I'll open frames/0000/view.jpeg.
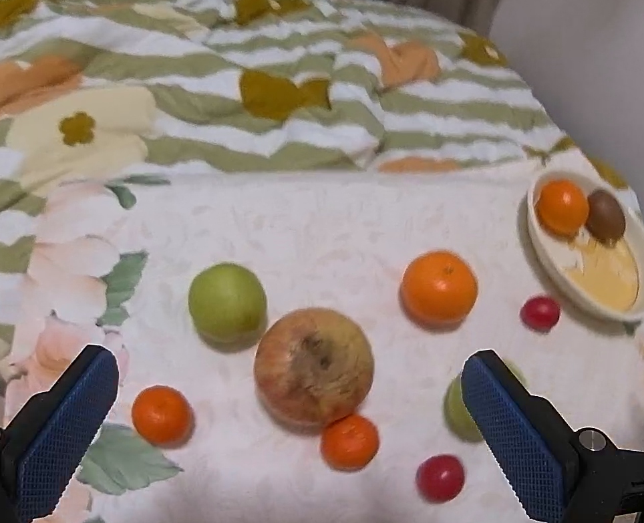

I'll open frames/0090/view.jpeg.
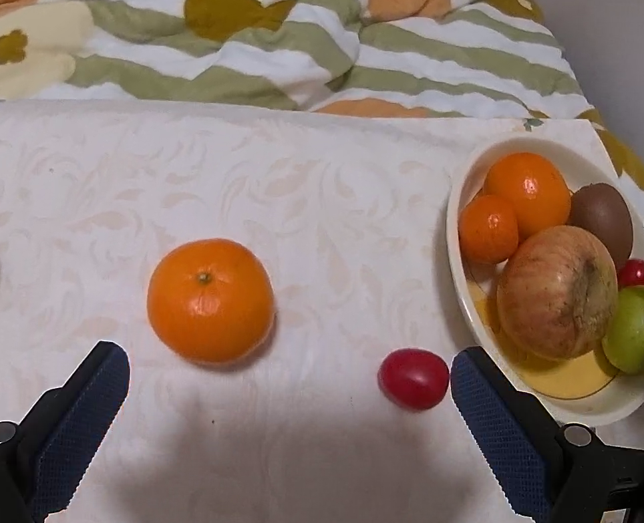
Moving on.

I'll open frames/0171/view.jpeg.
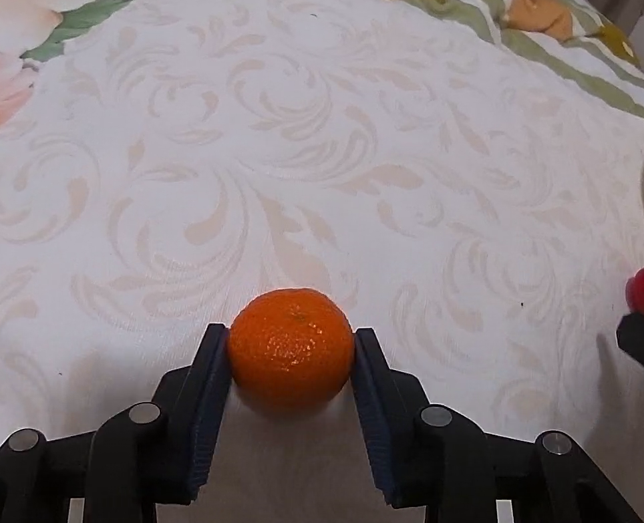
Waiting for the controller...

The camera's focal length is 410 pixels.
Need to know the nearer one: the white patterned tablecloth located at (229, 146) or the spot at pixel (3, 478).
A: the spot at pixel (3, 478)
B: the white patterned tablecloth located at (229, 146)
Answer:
A
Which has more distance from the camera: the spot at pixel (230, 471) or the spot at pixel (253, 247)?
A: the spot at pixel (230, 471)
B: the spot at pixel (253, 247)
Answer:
B
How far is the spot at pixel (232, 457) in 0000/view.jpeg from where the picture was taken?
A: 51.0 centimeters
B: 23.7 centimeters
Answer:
B
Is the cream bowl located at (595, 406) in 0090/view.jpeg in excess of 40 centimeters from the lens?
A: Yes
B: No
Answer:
B
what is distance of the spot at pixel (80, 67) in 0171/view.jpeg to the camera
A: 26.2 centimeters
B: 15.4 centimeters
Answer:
B
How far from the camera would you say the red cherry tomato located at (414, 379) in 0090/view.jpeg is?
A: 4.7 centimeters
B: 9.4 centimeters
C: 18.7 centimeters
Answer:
C
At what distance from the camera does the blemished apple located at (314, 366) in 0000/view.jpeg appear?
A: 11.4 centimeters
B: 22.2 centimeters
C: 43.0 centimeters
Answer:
B
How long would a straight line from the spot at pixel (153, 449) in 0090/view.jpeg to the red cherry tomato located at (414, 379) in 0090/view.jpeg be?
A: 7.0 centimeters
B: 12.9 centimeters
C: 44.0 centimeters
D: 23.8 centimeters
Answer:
B
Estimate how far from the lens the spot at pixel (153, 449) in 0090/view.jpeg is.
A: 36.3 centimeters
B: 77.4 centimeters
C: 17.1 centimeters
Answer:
C
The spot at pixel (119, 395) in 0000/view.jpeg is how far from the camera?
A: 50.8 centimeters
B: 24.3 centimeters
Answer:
B
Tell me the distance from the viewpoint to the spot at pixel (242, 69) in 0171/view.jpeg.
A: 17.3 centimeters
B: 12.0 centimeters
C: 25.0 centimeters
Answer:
A
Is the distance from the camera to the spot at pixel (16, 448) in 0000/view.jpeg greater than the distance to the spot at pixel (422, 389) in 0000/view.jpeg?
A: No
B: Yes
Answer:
A
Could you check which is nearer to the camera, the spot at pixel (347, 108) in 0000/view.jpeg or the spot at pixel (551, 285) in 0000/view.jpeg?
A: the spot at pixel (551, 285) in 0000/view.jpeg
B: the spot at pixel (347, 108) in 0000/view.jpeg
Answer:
A
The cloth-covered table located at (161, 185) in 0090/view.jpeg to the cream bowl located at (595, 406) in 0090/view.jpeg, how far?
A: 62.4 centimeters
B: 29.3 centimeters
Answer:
B
